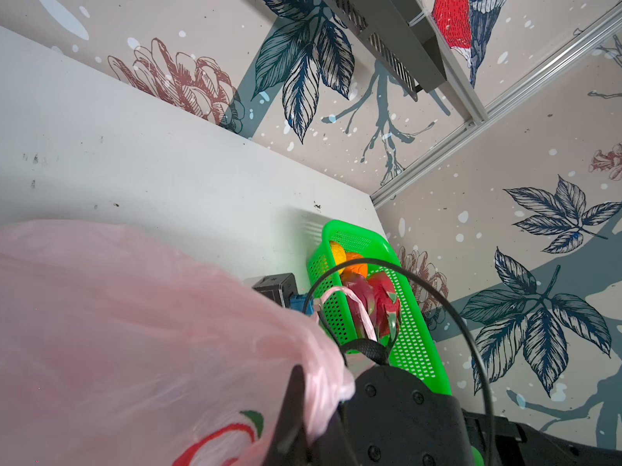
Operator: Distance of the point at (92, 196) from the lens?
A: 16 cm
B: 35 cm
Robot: B
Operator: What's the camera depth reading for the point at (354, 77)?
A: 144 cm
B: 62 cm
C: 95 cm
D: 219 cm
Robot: B
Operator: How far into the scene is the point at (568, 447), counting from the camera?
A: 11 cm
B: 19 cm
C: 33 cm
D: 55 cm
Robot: B
